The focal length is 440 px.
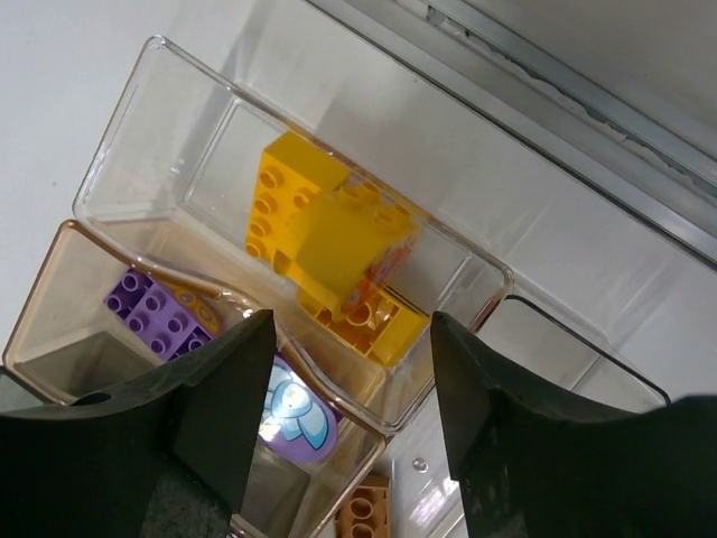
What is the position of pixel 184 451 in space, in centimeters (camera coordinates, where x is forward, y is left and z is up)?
(7.9, 3.4, -3.4)

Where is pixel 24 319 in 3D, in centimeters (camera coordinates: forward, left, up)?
(18.9, 15.0, -2.4)

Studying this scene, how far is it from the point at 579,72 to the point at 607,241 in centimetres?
9.8

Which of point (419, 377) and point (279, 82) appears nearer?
point (419, 377)

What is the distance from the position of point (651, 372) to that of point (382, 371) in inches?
5.25

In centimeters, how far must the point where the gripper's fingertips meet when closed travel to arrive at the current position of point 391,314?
6.0

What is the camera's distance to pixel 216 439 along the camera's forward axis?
96 mm

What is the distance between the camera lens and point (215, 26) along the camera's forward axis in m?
0.217

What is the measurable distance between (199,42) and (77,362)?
175 mm

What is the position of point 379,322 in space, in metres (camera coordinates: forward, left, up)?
(0.208, -0.005, -0.027)

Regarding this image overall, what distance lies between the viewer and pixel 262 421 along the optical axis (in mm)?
212

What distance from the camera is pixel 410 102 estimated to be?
20.9cm

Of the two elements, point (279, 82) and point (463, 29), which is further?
point (463, 29)

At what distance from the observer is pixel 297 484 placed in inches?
9.47

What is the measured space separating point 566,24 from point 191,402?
257mm

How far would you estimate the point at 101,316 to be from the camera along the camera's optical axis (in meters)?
0.240

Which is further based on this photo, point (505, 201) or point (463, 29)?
point (463, 29)

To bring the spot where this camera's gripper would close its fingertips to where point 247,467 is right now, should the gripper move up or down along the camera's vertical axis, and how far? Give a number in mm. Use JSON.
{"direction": "down", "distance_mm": 36}

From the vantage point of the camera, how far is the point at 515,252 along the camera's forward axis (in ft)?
0.703

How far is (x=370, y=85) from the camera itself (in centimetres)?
21.1

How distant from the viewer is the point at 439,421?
23.5cm

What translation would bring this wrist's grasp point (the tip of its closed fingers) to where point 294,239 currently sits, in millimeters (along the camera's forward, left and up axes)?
(16, 22, 29)

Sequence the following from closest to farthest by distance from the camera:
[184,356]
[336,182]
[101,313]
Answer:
1. [184,356]
2. [336,182]
3. [101,313]

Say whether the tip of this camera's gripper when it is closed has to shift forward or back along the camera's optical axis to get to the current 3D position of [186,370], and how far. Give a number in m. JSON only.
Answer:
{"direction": "back", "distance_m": 0.056}

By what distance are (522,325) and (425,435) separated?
0.261 feet

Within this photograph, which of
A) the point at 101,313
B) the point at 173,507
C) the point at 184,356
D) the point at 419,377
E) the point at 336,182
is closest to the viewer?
the point at 173,507

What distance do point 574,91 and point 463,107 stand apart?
0.077 m
